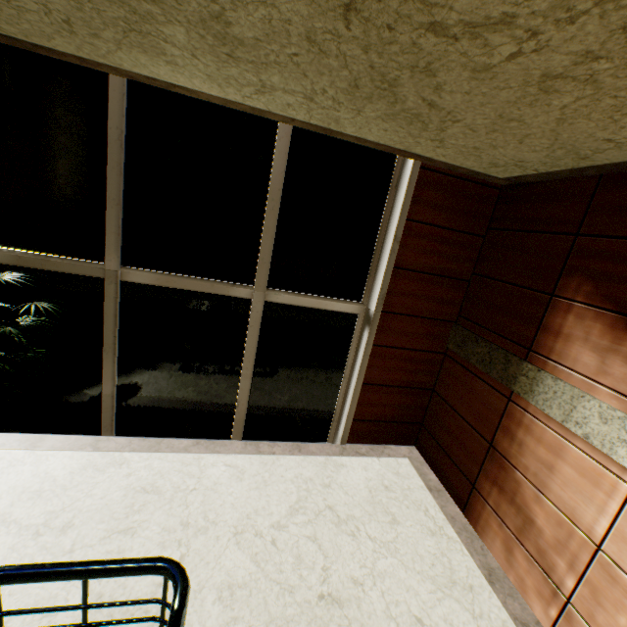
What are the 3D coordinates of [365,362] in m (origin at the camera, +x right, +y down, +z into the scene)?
(0.61, 0.57, 3.62)

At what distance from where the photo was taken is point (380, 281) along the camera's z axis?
3385mm

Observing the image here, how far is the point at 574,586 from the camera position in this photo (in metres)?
2.20

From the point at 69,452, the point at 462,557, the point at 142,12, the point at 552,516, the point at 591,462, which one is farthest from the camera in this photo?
the point at 69,452

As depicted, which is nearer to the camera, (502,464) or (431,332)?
(502,464)

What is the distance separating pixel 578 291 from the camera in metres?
2.43

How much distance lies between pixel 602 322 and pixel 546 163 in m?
1.25

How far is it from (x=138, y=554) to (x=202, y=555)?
45 cm

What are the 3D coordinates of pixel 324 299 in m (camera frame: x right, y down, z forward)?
(0.13, -0.16, 3.48)

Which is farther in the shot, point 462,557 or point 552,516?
point 462,557

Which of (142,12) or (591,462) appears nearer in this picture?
(142,12)

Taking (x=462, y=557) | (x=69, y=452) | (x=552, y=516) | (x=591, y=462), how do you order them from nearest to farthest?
(x=591, y=462), (x=552, y=516), (x=462, y=557), (x=69, y=452)

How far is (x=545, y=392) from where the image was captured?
255 centimetres

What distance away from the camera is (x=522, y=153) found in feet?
7.48

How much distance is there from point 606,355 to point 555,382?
0.40 m

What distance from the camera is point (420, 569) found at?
8.50ft

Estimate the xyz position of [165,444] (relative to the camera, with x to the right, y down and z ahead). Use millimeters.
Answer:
(-1583, 1395, 3344)

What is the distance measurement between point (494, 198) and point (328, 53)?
261cm

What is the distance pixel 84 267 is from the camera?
115 inches

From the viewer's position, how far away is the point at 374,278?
3.49m

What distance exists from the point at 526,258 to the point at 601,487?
187cm

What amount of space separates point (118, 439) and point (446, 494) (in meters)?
3.58

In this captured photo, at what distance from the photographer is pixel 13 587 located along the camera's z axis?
77.4 inches
